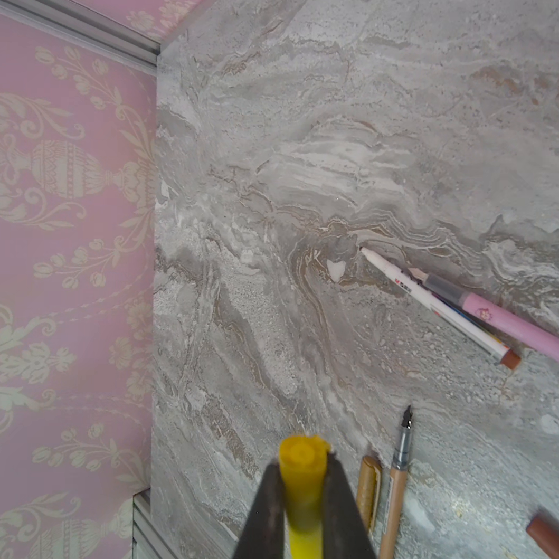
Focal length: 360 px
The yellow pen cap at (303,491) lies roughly 1 cm from the fingertips.
